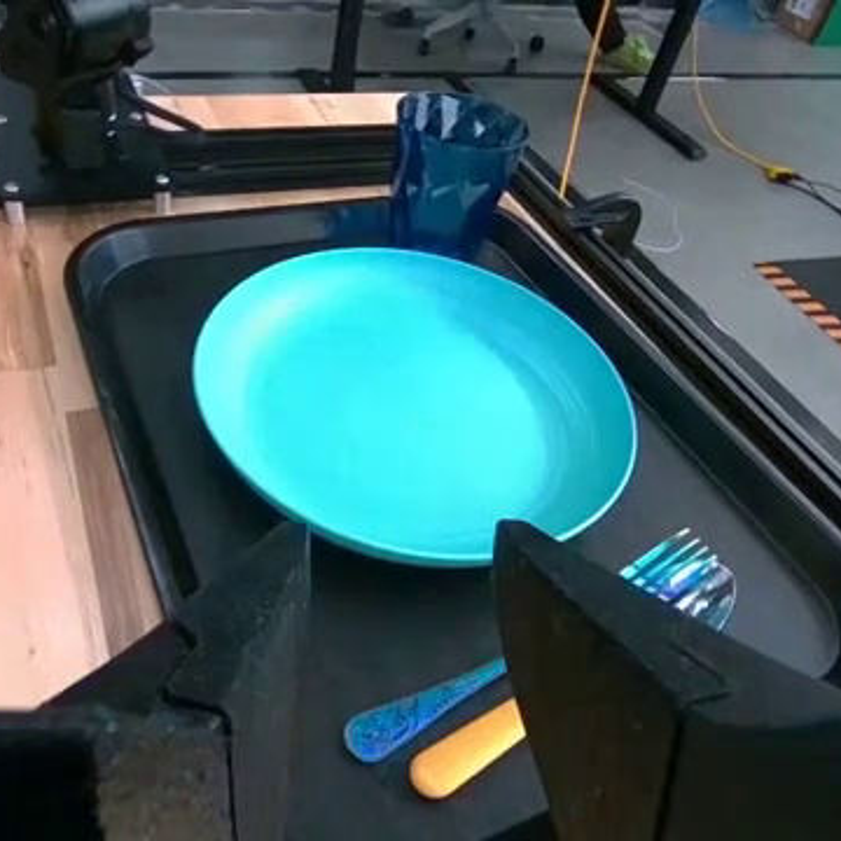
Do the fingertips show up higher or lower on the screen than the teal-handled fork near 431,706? higher
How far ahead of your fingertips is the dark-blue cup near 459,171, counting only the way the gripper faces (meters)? roughly 0.423 meters
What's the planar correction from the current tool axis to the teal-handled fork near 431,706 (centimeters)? right by 2.9 centimeters and down by 17.6 centimeters
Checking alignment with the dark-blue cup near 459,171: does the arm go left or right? right
